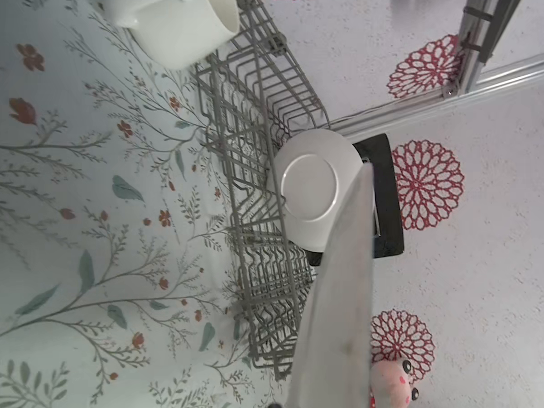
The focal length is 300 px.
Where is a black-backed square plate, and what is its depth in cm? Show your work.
Location: (387, 195)
Endpoints: (370, 137), (392, 255)
Size in the image = √((392 − 370)² + (255 − 137)²) = 120 px
True size ≈ 20.6 cm
Distance = focal length × true size / size in the image = 300 × 20.6 / 120 = 51.5 cm
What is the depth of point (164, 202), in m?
0.279
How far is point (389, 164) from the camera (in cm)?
54.2
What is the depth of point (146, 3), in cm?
24.7
